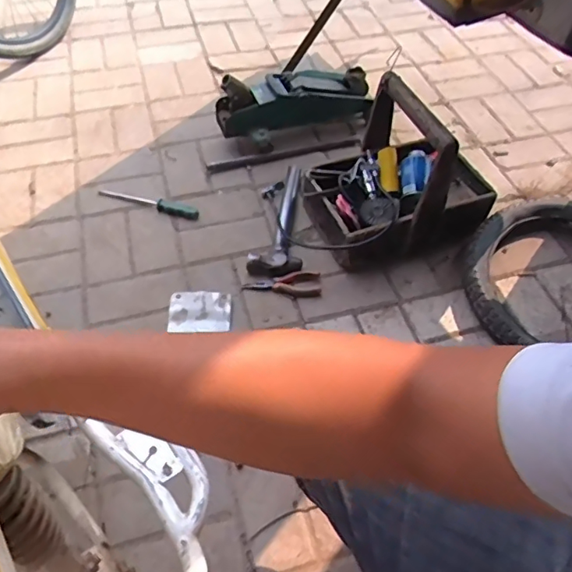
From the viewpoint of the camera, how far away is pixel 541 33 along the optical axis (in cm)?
97.9

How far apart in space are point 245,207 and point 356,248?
11.07 inches

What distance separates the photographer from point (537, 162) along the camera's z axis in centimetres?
124.2

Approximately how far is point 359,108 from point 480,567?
1057 mm

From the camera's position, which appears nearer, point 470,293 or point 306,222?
point 470,293

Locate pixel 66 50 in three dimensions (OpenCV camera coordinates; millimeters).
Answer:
(-632, -679, 1473)

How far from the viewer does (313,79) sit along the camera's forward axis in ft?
3.96

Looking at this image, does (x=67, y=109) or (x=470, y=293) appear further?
(x=67, y=109)

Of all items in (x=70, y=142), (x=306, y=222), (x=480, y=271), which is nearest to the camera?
(x=480, y=271)

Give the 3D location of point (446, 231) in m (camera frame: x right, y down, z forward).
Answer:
(0.314, -0.108, 1.003)

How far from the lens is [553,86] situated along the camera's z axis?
4.499ft

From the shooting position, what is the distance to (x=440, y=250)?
1.04 metres

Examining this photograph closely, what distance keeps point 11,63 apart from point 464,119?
1.24 metres

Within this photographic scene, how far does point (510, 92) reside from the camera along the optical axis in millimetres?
1316

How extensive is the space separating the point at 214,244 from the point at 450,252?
19.15 inches

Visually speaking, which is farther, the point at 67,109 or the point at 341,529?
the point at 67,109

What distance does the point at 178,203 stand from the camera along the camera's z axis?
1.12 meters

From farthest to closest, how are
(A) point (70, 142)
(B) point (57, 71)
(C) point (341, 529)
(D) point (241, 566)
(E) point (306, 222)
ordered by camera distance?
(B) point (57, 71) → (A) point (70, 142) → (E) point (306, 222) → (D) point (241, 566) → (C) point (341, 529)

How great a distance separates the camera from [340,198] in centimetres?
101.3

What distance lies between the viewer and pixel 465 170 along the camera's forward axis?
1067mm

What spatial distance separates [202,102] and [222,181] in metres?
0.31

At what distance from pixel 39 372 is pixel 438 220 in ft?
2.82

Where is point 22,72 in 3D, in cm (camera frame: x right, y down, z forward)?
(-72.6, -58.7, 140.9)
